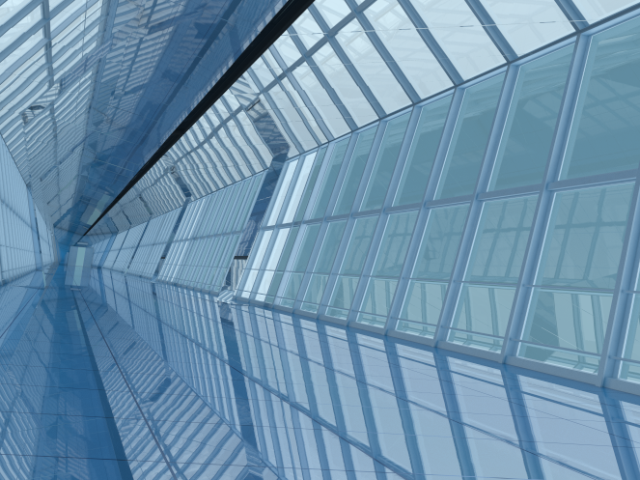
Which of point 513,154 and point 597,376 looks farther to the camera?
point 513,154

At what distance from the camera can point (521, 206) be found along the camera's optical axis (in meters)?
38.0

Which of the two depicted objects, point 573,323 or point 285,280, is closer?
point 285,280

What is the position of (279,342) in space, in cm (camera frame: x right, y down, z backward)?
(-52, 121, -1106)

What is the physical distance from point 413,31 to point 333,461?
7.32 metres

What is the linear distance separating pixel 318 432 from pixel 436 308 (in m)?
30.1

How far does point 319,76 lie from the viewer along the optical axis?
1292 centimetres

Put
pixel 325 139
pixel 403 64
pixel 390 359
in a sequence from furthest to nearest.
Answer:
pixel 325 139 → pixel 403 64 → pixel 390 359

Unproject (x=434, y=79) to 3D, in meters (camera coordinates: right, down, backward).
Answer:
(2.06, -2.77, -14.53)

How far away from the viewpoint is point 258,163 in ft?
91.6

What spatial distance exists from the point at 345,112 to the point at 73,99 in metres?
5.87

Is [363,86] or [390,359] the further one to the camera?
[363,86]

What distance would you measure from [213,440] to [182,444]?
210mm

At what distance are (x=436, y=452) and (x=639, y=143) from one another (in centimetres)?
4150

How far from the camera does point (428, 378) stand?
332 inches

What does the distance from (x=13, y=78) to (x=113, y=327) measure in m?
8.40

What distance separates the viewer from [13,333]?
8686 mm

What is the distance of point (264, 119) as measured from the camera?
17182 mm

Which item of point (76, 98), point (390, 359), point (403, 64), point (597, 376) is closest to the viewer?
point (597, 376)

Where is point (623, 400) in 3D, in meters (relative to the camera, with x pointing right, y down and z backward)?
(2.65, 1.31, -8.20)

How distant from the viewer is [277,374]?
747cm

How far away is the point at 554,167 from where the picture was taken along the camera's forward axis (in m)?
11.6

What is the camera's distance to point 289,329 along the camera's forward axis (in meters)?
13.9
